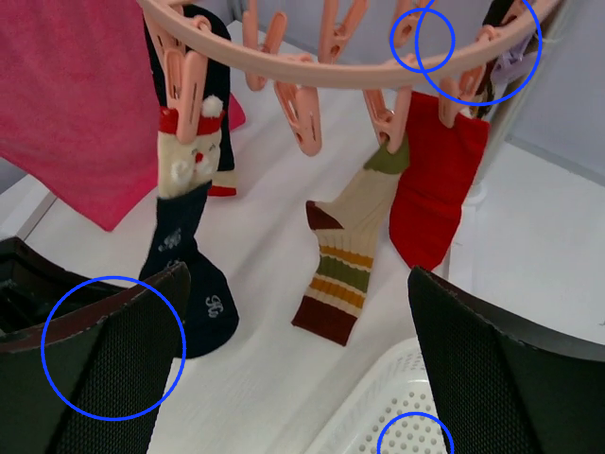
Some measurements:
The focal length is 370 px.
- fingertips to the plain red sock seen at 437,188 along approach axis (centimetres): 15
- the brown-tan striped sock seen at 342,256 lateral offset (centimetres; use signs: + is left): -5
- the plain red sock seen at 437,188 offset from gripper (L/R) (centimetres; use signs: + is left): -12
